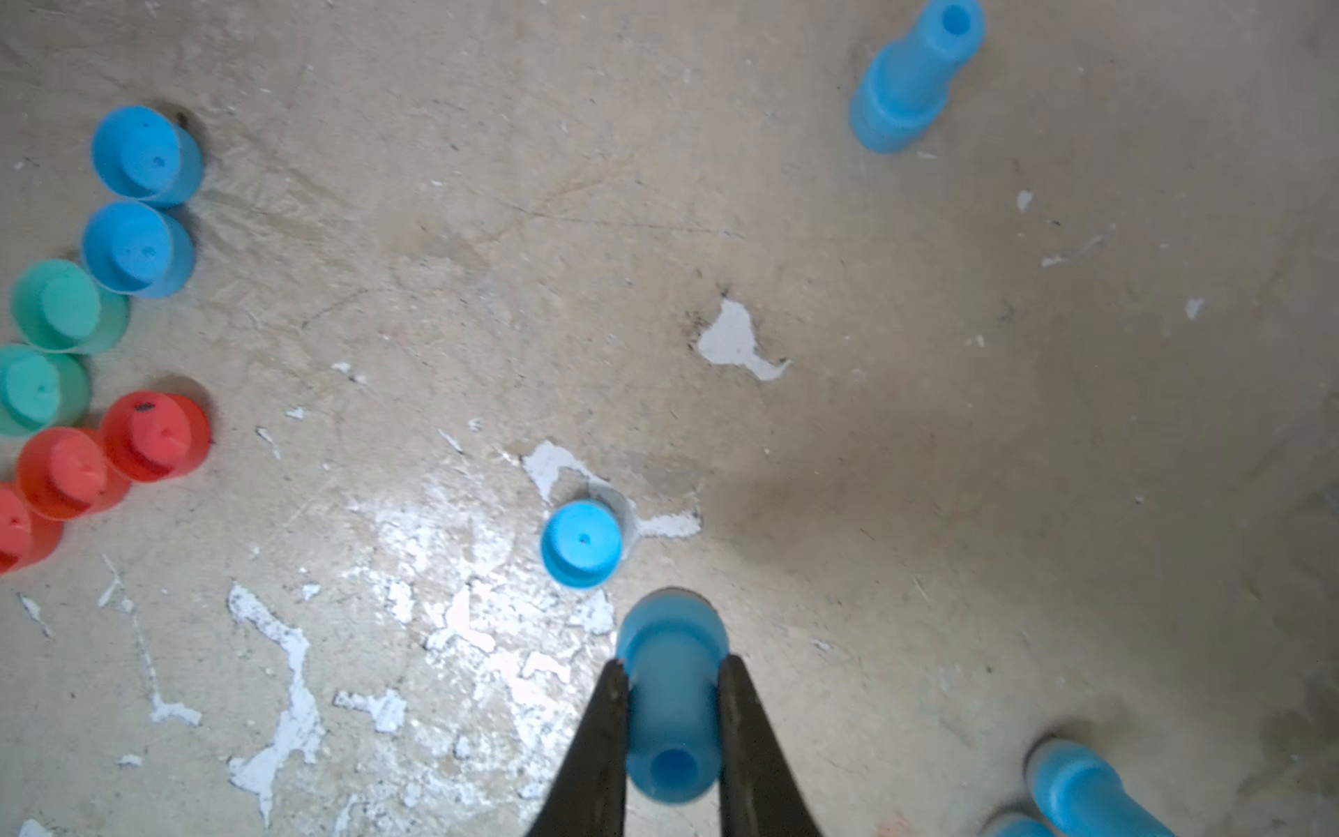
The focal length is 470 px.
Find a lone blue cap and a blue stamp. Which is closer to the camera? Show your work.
Lone blue cap: pixel (581, 545), depth ≈ 15.6 cm
Blue stamp: pixel (671, 630), depth ≈ 10.1 cm
Depths: 10.1 < 15.6
Closer to the camera: blue stamp
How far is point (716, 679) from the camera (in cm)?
9.0
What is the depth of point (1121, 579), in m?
0.167
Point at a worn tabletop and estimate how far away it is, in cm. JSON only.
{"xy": [1013, 435], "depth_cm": 16.4}
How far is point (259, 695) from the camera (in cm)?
15.3
